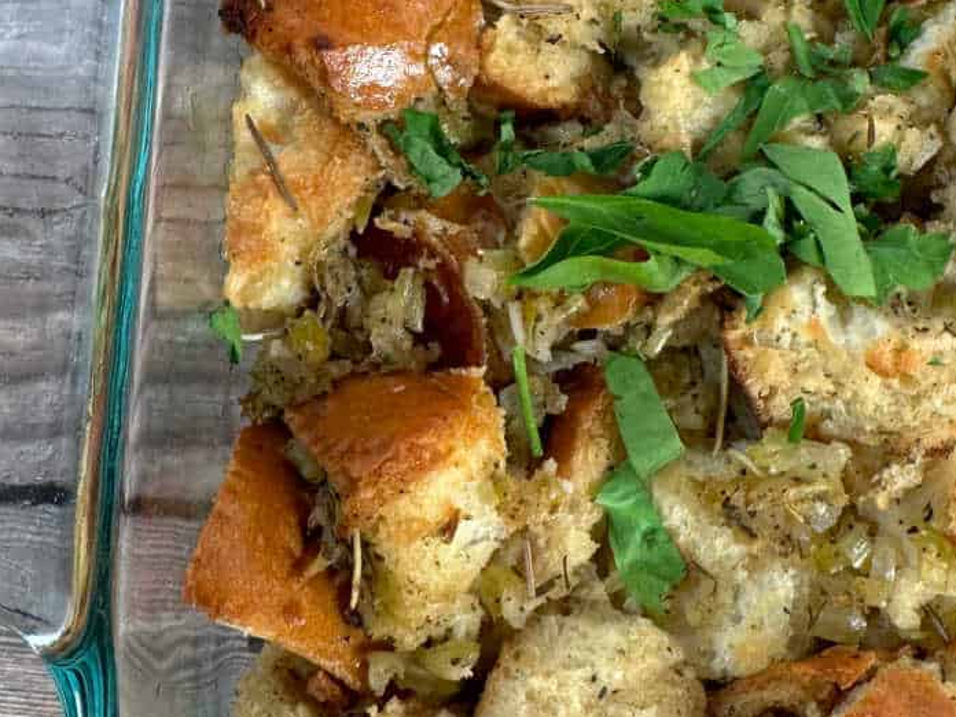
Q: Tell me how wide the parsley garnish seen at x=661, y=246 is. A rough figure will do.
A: 11 mm
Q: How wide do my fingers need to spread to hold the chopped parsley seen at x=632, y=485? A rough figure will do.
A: 10 mm
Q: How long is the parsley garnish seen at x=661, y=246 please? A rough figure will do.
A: 31 mm
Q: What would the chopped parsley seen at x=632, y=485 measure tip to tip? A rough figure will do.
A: 30 mm
